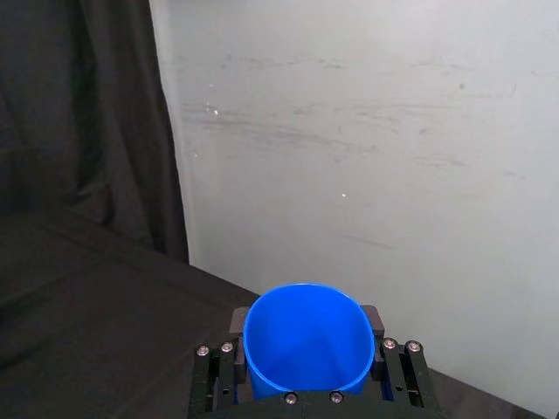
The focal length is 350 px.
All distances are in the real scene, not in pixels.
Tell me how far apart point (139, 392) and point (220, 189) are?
0.570 meters

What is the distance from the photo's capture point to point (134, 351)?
377 mm

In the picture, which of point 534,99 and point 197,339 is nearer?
point 197,339

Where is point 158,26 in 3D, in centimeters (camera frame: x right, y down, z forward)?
(-27.7, -42.1, 76.1)

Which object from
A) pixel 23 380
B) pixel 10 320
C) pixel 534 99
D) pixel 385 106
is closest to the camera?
pixel 23 380

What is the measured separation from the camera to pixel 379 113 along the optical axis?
1.879ft

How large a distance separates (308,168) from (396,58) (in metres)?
0.250

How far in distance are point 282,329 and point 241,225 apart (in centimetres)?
67.5

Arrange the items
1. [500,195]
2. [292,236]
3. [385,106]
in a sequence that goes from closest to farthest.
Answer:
[500,195] < [385,106] < [292,236]

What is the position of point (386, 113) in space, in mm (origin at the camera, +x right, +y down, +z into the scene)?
(171, -167, 567)

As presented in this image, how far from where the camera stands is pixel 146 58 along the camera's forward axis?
758 mm

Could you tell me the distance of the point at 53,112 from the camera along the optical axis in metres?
0.703

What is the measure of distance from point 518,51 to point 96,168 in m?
0.828

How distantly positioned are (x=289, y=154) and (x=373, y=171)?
17.7 centimetres

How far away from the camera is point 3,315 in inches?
17.10

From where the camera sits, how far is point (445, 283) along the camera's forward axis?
613 mm

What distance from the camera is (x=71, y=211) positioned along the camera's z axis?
0.727 meters

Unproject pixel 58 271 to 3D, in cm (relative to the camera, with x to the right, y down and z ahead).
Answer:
(-34.3, 8.7, 52.1)

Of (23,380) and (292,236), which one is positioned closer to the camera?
(23,380)

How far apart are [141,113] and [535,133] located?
76.0 cm

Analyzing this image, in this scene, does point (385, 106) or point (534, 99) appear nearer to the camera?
point (534, 99)

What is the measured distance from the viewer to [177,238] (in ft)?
3.064

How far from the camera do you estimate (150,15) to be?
746mm
